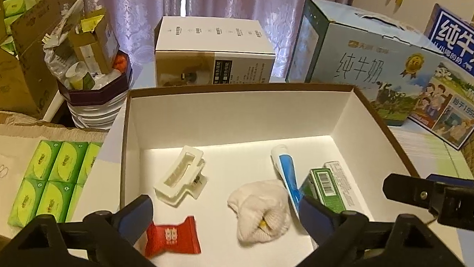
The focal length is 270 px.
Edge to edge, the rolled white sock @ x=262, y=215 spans 6.5 cm.
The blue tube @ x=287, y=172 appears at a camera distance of 36.2 cm.
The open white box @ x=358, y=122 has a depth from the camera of 38.4 cm.
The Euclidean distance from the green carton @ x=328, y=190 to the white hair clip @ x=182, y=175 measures 19.4 cm.
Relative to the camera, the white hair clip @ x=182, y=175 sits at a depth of 35.6 cm.
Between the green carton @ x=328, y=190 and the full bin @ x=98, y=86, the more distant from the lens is the full bin.
